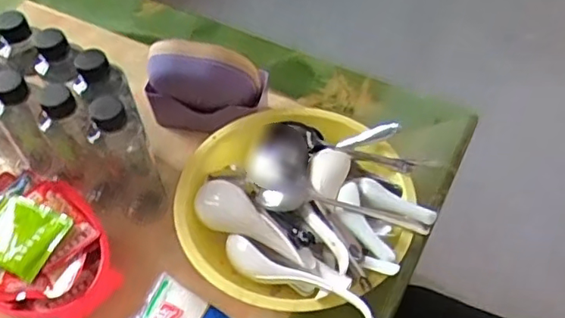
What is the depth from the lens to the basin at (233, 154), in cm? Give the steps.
Edge pixels: (172, 200), (416, 200)
True size across the view ≈ 27.0 cm
Apparent size = 416 − 172 = 244 px
Focal length ≈ 580 px
Distance = focal length × true size ÷ apparent size = 580 × 27.0 ÷ 244 = 64.2 cm
